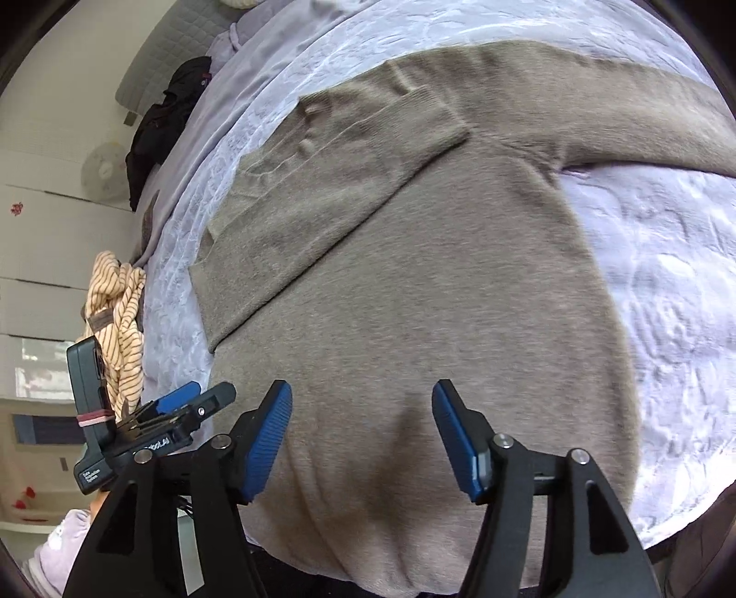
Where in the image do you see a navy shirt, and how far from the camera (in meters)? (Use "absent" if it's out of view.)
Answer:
absent
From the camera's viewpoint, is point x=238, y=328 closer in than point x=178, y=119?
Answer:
yes
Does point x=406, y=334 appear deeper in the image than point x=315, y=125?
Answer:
no
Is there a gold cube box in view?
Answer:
no
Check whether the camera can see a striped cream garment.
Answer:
yes
